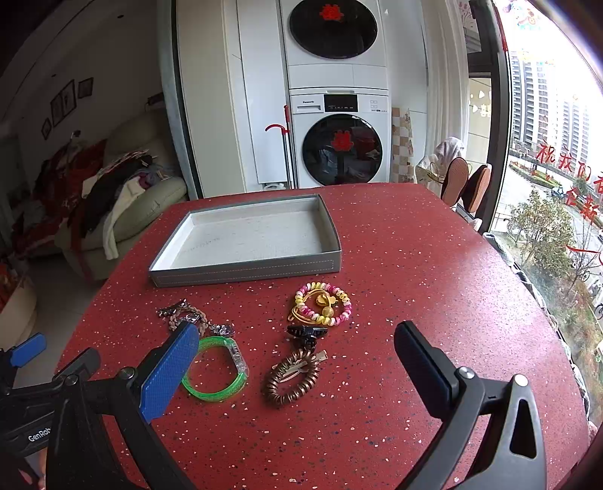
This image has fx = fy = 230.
(1) Any idea how far the spot at pixel x=266, y=131 is from the spot at pixel x=427, y=110? Give it in mm.
Solution: approx. 1118 mm
(2) Calculate the distance from the spot at pixel x=310, y=91 to the spot at pixel x=234, y=87. Give it in mm.
Solution: approx. 429 mm
(3) So how far away from us is the spot at pixel x=234, y=87 in this picture? Give it in mm.
Solution: approx. 913 mm
(4) Please verify whether the lens is less than 900 mm from the spot at pixel x=266, y=131. (yes/no)
Solution: no
(5) If I'm looking through this camera, how far away is the spot at pixel x=427, y=110? Give it in mm.
Solution: approx. 1165 mm
(6) i need the depth for the spot at pixel x=441, y=265
Give it in mm.
Solution: approx. 308 mm
(7) For the spot at pixel x=484, y=310 and the spot at pixel x=241, y=119, which is farther from the camera?
Solution: the spot at pixel x=241, y=119
